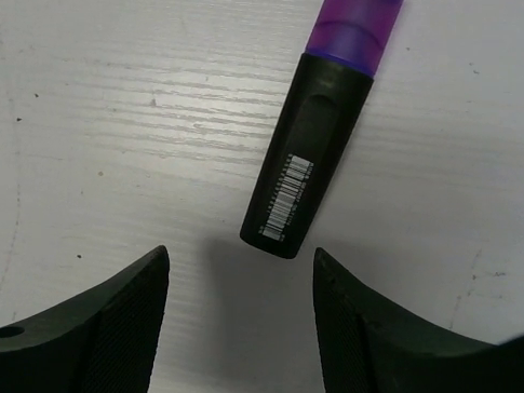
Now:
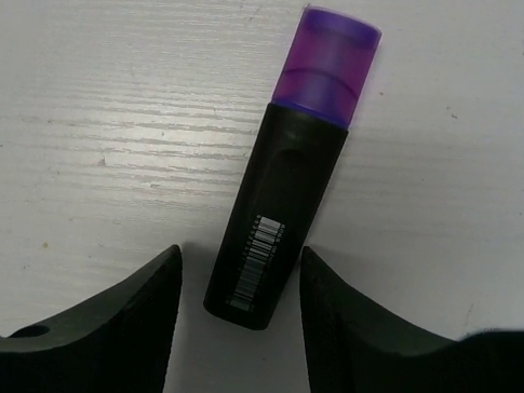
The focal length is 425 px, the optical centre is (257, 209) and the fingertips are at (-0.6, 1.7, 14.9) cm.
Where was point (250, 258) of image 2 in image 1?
[282, 193]
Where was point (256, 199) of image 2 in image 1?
[289, 139]
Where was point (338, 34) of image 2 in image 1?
out of view
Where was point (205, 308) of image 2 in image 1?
[241, 237]
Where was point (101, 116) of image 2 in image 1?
[153, 60]
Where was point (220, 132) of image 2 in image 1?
[258, 79]
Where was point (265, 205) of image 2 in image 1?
[296, 145]
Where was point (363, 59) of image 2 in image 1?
[389, 13]
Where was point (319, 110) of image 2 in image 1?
[347, 59]
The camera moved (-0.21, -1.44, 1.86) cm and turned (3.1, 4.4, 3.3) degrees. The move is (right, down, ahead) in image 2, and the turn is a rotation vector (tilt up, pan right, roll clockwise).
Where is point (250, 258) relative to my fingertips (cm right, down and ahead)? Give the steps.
In image 1: (282, 193)
Lens distortion: small
Corrected for the turn = (282, 193) rotated by (-3.1, -4.4, -3.3) degrees = (249, 216)
Disparity in y = 216 - 258 = -42 px
Pixels from centre = 216 - 209 = 7 px
Depth = (focal length * move down - pixels from centre * move ahead) / disparity = (425 * (-1.44) - 7 * 1.86) / (-42) = (-612 - 13.02) / (-42) = -625.02 / (-42) = 14.9 cm
Right of the camera = (x - centre x) * depth / focal length = (250 - 257) * 14.9 / 425 = -0.2 cm
Down from the camera = (y - centre y) * depth / focal length = (258 - 209) * 14.9 / 425 = 1.7 cm
Offset = (right, down, depth) - fingertips = (-0.2, 1.7, 14.9) - (-0.6, 1.7, 14.9) = (0.4, 0.0, 0.0) cm
Between the fingers? yes
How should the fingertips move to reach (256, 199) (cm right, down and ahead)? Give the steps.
In image 1: (289, 139)
Lens distortion: small
Corrected for the turn = (289, 139) rotated by (-3.1, -4.4, -3.3) degrees = (253, 162)
Disparity in y = 162 - 199 = -37 px
Pixels from centre = 162 - 209 = -47 px
Depth = (focal length * move down - pixels from centre * move ahead) / disparity = (425 * (-1.44) - (-47) * 1.86) / (-37) = (-612 - (-87.42)) / (-37) = -524.58 / (-37) = 14.2 cm
Right of the camera = (x - centre x) * depth / focal length = (256 - 257) * 14.2 / 425 = 0.0 cm
Down from the camera = (y - centre y) * depth / focal length = (199 - 209) * 14.2 / 425 = -0.3 cm
Offset = (right, down, depth) - fingertips = (0.0, -0.3, 14.2) - (-0.6, 1.7, 14.9) = (0.6, -2.0, -0.7) cm
Between the fingers? no
